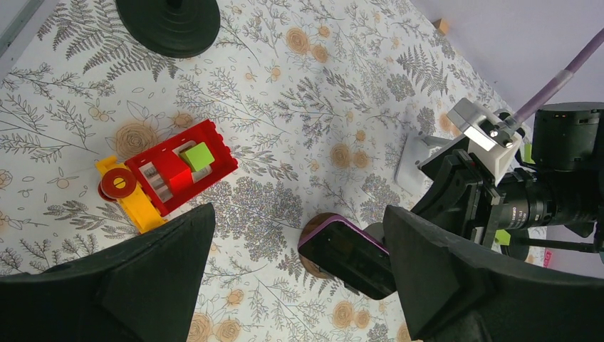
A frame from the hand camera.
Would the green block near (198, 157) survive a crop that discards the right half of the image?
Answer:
yes
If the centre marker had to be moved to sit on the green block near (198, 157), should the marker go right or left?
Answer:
left
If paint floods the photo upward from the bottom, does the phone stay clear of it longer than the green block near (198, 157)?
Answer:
no
